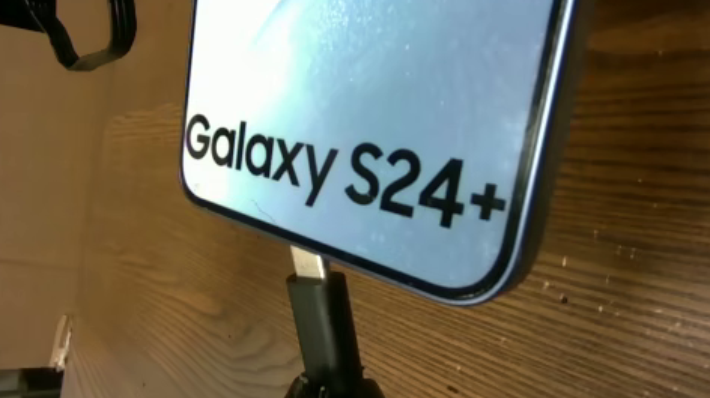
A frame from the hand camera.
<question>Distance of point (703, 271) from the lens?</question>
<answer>14.1 cm</answer>
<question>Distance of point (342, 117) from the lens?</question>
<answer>7.6 cm</answer>
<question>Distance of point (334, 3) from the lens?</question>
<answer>7.7 cm</answer>
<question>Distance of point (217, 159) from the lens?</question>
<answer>9.3 cm</answer>
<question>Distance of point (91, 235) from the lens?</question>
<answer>68.9 cm</answer>
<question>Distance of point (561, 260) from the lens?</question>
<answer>17.3 cm</answer>
